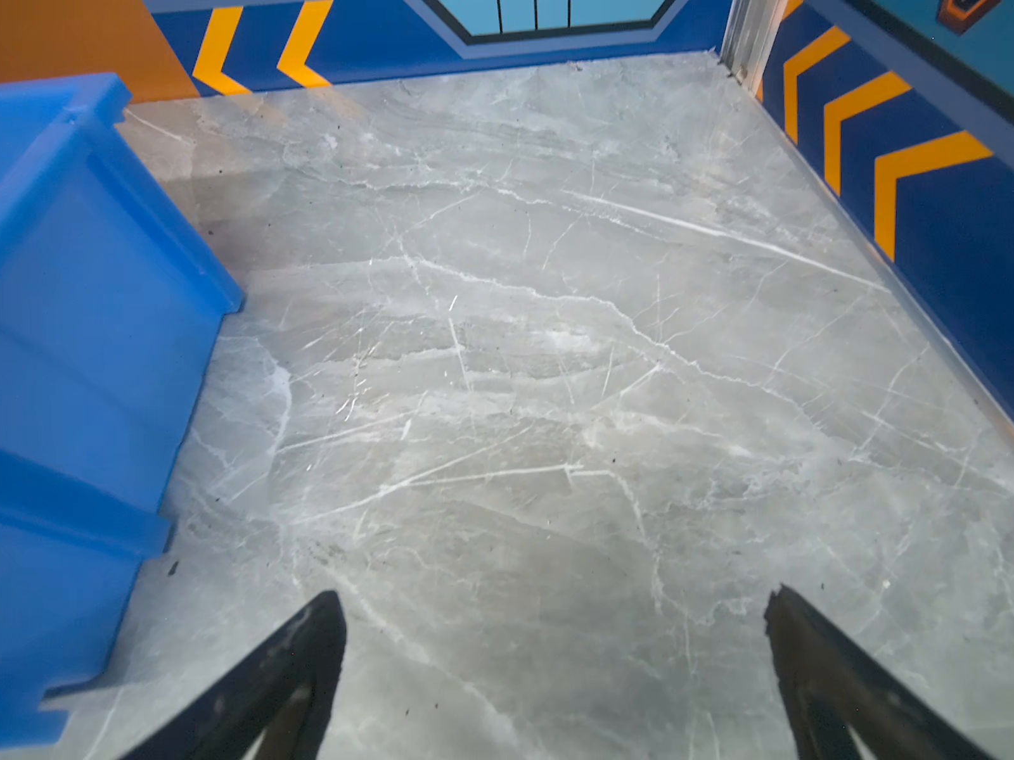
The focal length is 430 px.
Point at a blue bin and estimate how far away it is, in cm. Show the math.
Position in the image: (98, 294)
Edge pixels: (102, 75), (102, 671)
Size in pixels = 671 - 75 = 596 px
Physical size ≈ 24.1 cm
Distance from the camera = focal length × physical size / size in pixels = 430 × 24.1 / 596 = 17.4 cm
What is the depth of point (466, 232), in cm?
30.8
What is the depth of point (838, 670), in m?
0.071
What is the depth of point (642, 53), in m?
0.489
